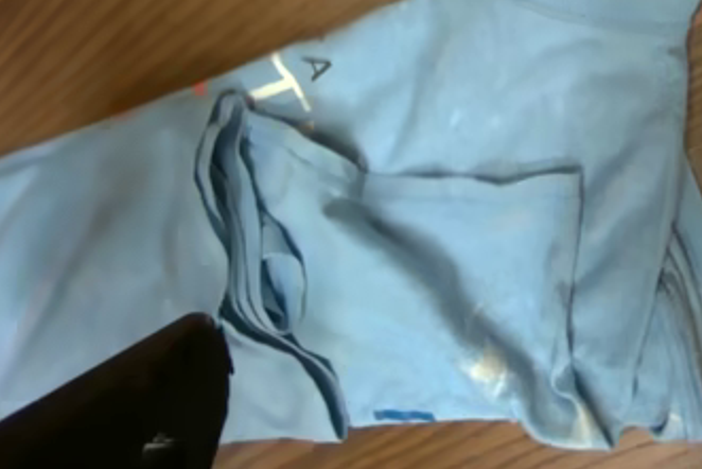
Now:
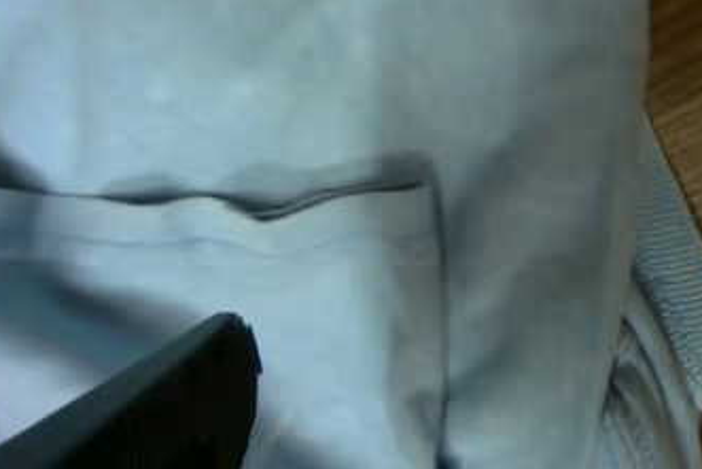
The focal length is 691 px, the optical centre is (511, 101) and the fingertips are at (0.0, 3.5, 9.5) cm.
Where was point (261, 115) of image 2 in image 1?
[501, 135]
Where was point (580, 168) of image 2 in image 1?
[653, 166]
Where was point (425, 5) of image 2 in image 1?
[590, 88]
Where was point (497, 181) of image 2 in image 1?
[613, 171]
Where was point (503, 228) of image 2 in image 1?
[615, 193]
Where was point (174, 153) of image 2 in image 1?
[448, 153]
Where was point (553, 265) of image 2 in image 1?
[638, 214]
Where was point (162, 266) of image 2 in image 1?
[431, 211]
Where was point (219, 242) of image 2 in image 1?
[464, 199]
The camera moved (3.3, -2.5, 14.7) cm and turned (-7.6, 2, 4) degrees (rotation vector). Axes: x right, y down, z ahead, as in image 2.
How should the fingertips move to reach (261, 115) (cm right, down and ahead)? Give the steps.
Same point in image 1: (501, 135)
Lens distortion: small
With the camera's turn undone = (501, 135) rotated by (7.6, -2, -4) degrees = (476, 45)
Parallax in x = 476 - 261 = 215 px
Pixels from centre = 476 - 511 = -35 px
Depth = (focal length * move right - pixels from centre * move ahead) / parallax = (691 * 3.3 - (-35) * 14.7) / 215 = (2280.3 - (-514.5)) / 215 = 2794.8 / 215 = 13.0 cm
Right of the camera = (x - centre x) * depth / focal length = (261 - 511) * 13.0 / 691 = -4.7 cm
Down from the camera = (y - centre y) * depth / focal length = (115 - 101) * 13.0 / 691 = 0.3 cm
From the fingertips = (right, down, depth) - fingertips = (-4.7, 0.3, 13.0) - (0.0, 3.5, 9.5) = (-4.7, -3.2, 3.5) cm
Between the fingers? no
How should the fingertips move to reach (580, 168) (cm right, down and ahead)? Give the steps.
Same point in image 1: (653, 166)
Lens distortion: small
With the camera's turn undone = (653, 166) rotated by (7.6, -2, -4) degrees = (629, 65)
Parallax in y = 65 - 168 = -103 px
Pixels from centre = 65 - 101 = -36 px
Depth = (focal length * move down - pixels from centre * move ahead) / parallax = (691 * (-2.5) - (-36) * 14.7) / (-103) = (-1727.5 - (-529.2)) / (-103) = -1198.3 / (-103) = 11.6 cm
Right of the camera = (x - centre x) * depth / focal length = (580 - 511) * 11.6 / 691 = 1.2 cm
Down from the camera = (y - centre y) * depth / focal length = (168 - 101) * 11.6 / 691 = 1.1 cm
From the fingertips = (right, down, depth) - fingertips = (1.2, 1.1, 11.6) - (0.0, 3.5, 9.5) = (1.2, -2.4, 2.1) cm
Between the fingers? no
